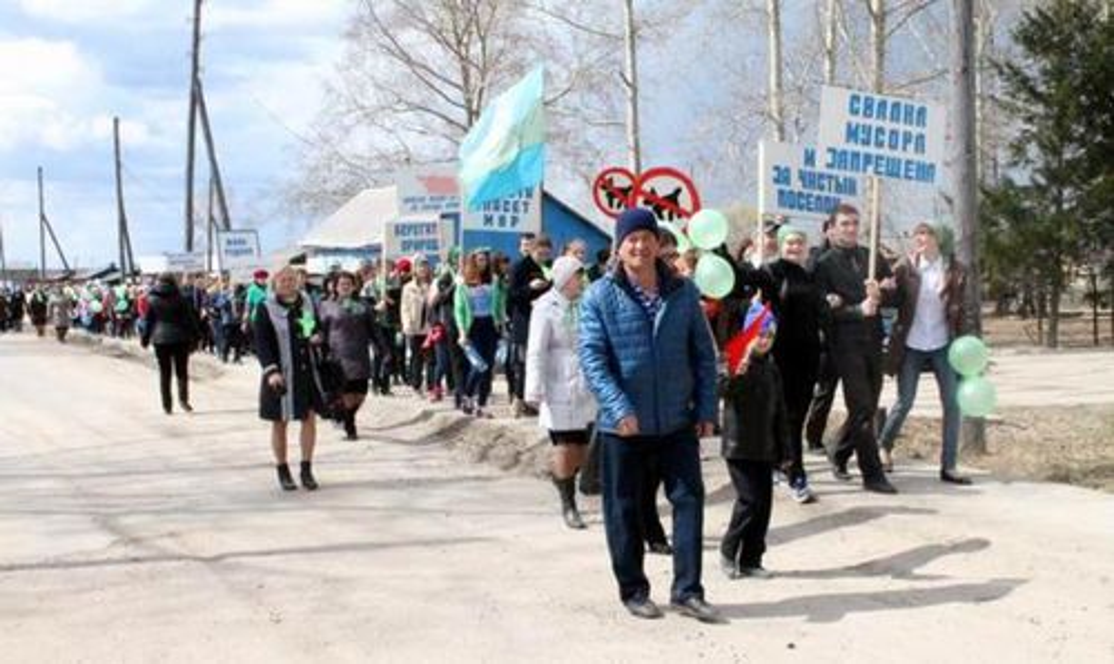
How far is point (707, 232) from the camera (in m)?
7.26
